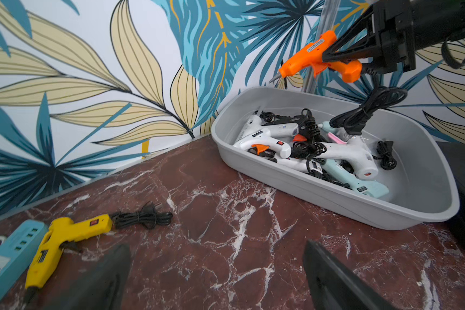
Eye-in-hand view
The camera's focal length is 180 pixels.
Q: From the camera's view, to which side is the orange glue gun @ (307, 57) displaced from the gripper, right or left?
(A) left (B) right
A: (B)
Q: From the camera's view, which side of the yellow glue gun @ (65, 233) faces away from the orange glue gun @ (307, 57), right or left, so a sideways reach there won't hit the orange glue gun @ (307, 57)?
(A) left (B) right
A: (A)
